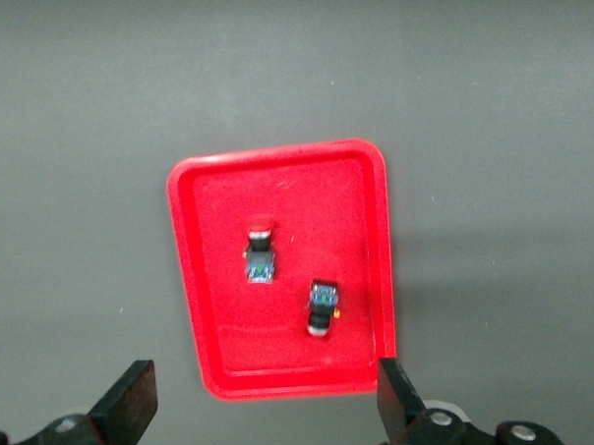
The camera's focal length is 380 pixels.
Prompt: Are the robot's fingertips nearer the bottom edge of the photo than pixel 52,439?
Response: no

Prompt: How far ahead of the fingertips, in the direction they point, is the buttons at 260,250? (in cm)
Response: 31.5 centimeters

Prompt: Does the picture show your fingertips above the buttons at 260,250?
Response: no

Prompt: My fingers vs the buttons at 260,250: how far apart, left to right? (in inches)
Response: 1.2 inches left

